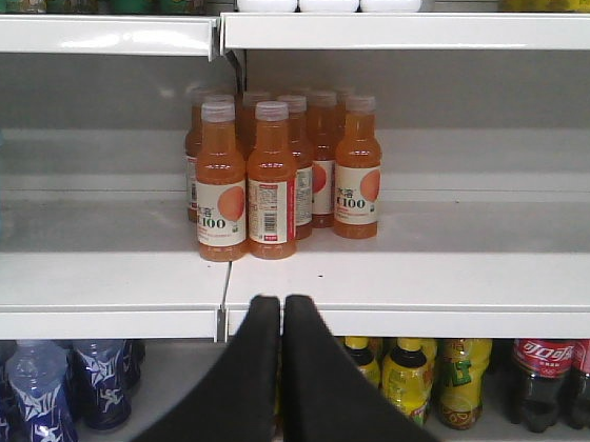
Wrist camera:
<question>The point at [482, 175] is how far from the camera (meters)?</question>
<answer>0.88 meters</answer>
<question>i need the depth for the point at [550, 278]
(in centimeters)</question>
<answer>64 centimeters</answer>
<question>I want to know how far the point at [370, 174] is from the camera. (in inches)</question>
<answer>28 inches</answer>
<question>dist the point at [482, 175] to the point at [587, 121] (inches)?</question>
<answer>7 inches</answer>
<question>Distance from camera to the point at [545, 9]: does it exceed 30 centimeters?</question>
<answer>yes</answer>
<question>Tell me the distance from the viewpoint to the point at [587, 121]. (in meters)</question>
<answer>0.85 meters</answer>
